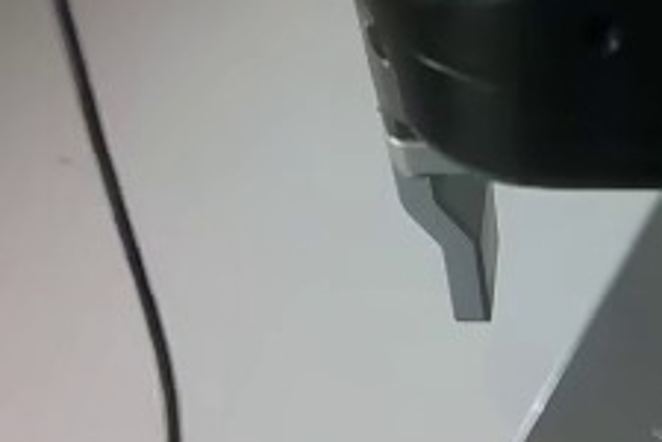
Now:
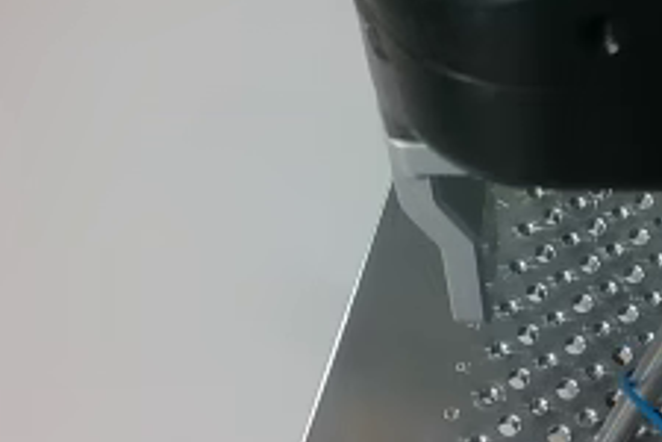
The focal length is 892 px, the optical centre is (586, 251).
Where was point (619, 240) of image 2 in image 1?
out of view
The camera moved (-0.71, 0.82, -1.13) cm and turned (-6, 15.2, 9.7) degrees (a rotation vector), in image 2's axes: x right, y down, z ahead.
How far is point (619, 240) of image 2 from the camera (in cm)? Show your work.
In image 1: out of view, so can't triangulate
Depth by eye: about 40.0 cm
